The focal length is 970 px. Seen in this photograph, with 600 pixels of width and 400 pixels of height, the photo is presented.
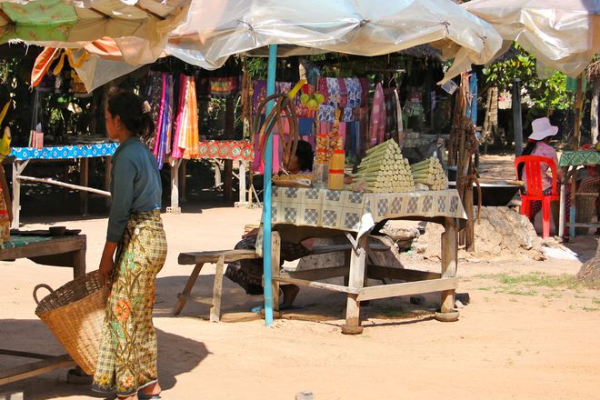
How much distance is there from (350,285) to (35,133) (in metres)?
7.48

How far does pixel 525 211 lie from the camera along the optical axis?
1242 centimetres

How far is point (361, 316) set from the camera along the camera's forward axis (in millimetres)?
7874

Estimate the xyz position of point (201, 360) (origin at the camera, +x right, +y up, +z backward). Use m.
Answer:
(-0.64, -1.04, -6.28)

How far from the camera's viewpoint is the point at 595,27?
9.53 metres

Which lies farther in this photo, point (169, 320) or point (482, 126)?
point (482, 126)

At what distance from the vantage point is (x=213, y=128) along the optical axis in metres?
22.6

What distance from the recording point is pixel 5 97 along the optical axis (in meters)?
16.2

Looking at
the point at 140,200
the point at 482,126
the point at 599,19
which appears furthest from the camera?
the point at 482,126

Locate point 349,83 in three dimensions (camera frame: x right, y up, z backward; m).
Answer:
(0.78, 1.84, -15.26)

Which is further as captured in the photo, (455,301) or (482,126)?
(482,126)

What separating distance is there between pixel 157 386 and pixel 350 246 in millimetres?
3032

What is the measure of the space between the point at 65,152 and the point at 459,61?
23.6 ft

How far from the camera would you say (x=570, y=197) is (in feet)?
40.9

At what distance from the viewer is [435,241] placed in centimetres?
1083

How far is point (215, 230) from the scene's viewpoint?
13.1 m

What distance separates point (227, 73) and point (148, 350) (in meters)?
10.6

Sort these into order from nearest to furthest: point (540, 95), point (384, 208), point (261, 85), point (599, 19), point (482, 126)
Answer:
1. point (384, 208)
2. point (599, 19)
3. point (261, 85)
4. point (540, 95)
5. point (482, 126)

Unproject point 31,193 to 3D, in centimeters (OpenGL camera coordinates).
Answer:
(-478, 12, -1715)

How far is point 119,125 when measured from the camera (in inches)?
202

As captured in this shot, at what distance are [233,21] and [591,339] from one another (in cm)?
345

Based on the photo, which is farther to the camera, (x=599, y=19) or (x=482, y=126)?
(x=482, y=126)

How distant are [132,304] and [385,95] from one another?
37.1 feet
